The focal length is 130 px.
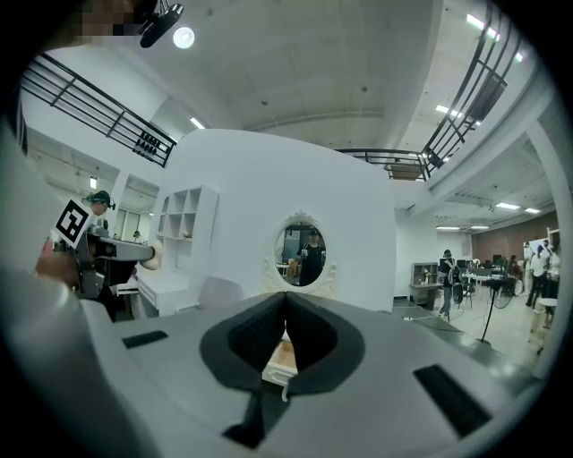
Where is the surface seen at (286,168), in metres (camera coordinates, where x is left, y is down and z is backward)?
(-0.006, -0.616, -1.342)

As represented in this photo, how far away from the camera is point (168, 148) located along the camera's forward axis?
2539 millimetres

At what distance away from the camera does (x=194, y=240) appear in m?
1.28

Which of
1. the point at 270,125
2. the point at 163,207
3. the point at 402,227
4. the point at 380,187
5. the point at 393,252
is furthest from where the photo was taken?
the point at 270,125

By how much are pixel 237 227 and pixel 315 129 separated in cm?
519.4

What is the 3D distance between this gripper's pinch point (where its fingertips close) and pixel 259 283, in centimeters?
122.0

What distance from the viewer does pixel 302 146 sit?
1.35 metres

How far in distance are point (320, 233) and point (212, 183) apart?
5.082 ft

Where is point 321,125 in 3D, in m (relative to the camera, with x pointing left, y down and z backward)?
(-1.372, -3.846, -4.291)

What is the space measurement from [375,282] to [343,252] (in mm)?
362

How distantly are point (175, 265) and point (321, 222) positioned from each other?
2024mm

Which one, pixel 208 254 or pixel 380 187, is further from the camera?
pixel 208 254

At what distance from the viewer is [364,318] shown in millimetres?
63

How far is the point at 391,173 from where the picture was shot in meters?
2.57

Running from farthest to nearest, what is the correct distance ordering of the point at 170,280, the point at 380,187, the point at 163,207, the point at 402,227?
the point at 402,227 > the point at 163,207 > the point at 170,280 > the point at 380,187

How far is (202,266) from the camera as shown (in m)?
1.36

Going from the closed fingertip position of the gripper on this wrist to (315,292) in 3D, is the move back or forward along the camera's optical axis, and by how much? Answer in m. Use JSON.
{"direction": "forward", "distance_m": 0.913}

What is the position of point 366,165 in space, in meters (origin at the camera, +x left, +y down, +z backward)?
(-0.779, -0.601, -1.115)

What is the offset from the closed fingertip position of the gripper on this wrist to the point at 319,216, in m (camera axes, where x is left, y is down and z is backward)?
(-0.299, -0.145, -1.037)

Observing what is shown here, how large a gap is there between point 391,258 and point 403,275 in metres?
3.77

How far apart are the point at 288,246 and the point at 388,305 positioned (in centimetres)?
99.5

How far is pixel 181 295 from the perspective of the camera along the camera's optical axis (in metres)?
1.08

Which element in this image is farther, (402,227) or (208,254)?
(402,227)

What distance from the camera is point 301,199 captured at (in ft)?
4.01

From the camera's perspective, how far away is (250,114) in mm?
4105

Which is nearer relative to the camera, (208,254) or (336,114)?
(208,254)

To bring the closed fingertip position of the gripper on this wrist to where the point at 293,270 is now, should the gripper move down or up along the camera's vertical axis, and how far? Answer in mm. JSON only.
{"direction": "down", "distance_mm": 325}
